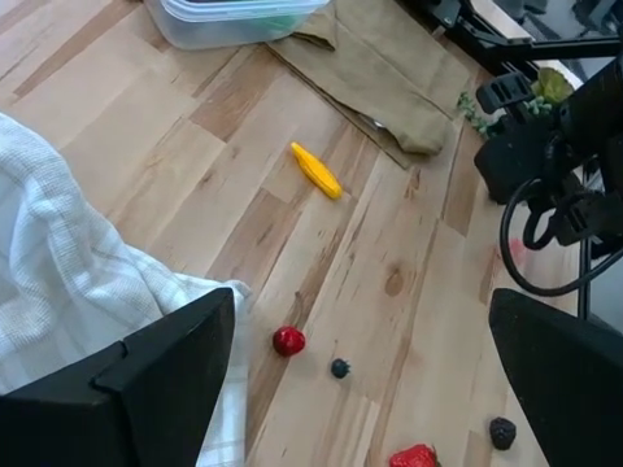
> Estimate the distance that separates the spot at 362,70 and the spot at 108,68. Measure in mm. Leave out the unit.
267
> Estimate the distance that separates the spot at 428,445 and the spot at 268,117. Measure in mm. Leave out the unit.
329
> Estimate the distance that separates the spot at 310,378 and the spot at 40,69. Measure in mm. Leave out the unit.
316
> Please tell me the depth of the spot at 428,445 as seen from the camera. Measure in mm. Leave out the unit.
351
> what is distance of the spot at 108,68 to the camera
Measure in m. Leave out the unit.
0.354
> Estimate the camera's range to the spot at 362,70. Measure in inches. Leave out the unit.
19.1
